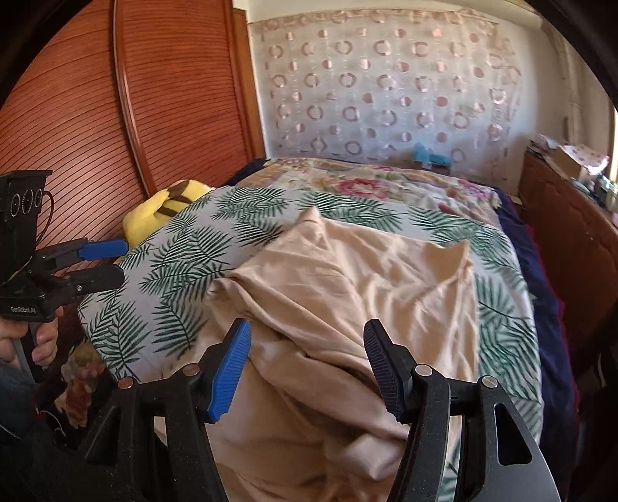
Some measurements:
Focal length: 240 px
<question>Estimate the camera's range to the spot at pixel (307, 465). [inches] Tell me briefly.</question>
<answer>The distance between the lens and the spot at pixel (307, 465) is 5.5 inches.</answer>
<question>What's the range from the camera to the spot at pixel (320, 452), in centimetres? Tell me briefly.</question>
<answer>From the lens, the spot at pixel (320, 452) is about 14.8 centimetres away.</answer>
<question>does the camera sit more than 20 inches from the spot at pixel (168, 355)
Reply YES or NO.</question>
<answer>NO</answer>
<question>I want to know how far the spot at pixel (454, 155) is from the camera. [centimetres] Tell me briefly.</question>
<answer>Looking through the camera, the spot at pixel (454, 155) is about 155.5 centimetres away.</answer>
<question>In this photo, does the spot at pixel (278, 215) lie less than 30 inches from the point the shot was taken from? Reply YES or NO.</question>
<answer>YES</answer>
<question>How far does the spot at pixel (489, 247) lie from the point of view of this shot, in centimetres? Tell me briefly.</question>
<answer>The depth of the spot at pixel (489, 247) is 31.4 centimetres.</answer>
